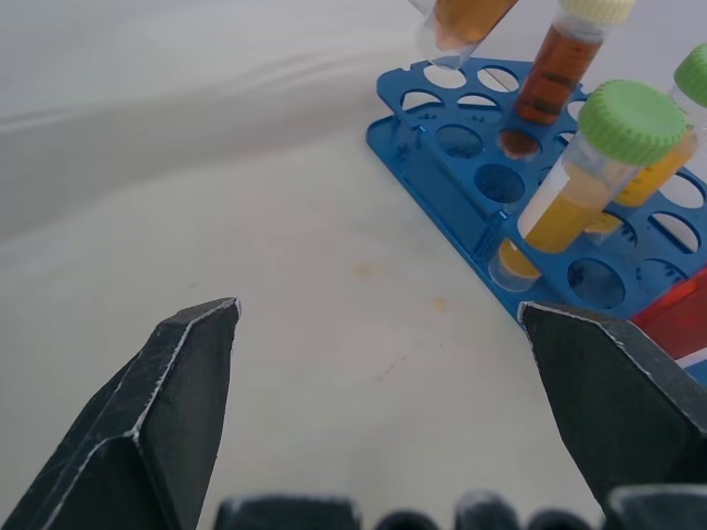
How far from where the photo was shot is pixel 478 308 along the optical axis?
24.6 centimetres

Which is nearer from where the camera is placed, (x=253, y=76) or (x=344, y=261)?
(x=344, y=261)

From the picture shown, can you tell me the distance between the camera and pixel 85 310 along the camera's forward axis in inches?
8.44

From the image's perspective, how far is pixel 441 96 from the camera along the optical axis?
27.0 centimetres

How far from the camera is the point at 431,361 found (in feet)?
0.739

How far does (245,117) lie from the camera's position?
30.2 cm

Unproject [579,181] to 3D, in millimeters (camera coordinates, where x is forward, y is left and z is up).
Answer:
(179, -95, 34)

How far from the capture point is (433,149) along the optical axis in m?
0.244

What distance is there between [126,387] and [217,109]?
278 mm

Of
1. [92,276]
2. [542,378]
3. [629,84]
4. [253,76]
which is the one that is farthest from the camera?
[253,76]

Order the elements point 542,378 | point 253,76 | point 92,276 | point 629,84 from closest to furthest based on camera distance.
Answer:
1. point 542,378
2. point 629,84
3. point 92,276
4. point 253,76

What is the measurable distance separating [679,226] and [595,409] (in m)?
0.242

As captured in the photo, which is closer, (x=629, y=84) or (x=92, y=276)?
(x=629, y=84)

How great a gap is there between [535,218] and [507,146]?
0.065 m

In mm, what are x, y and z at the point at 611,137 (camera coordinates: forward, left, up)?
(156, -95, 46)

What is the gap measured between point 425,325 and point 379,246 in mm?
54

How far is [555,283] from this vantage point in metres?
0.207

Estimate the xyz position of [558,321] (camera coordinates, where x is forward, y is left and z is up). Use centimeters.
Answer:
(8.6, -4.2, -1.1)

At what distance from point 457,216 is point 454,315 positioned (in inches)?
2.21

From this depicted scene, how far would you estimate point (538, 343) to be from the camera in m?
0.094

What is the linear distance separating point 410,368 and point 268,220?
117 millimetres

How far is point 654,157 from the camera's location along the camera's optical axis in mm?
155

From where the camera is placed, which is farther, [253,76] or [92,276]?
[253,76]
